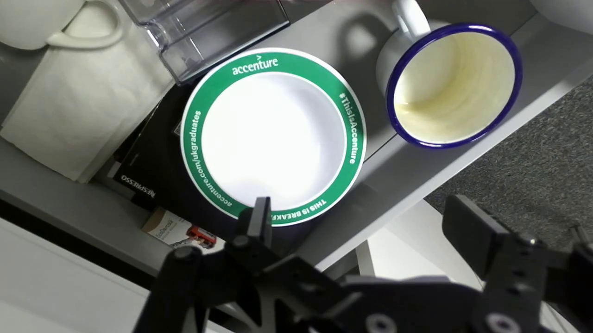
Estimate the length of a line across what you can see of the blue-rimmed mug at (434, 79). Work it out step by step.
Actual size: about 11.0 cm
Edge pixels: (377, 59), (511, 106)
Size in pixels = sqrt((511 - 377)^2 + (106 - 59)^2) = 142 px
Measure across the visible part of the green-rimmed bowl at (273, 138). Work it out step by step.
Actual size: about 16.4 cm
Edge pixels: (182, 116), (364, 155)
Size in pixels = sqrt((364 - 182)^2 + (155 - 116)^2) = 186 px
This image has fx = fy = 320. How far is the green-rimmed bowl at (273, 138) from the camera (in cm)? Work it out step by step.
Distance from the camera = focal length * actual size / size in pixels = 320 * 16.4 / 186 = 28.2 cm
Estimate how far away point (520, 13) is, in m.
0.27
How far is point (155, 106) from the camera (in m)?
0.31
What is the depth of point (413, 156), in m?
0.31
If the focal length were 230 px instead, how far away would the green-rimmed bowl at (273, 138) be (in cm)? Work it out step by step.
Distance from the camera = focal length * actual size / size in pixels = 230 * 16.4 / 186 = 20.3 cm
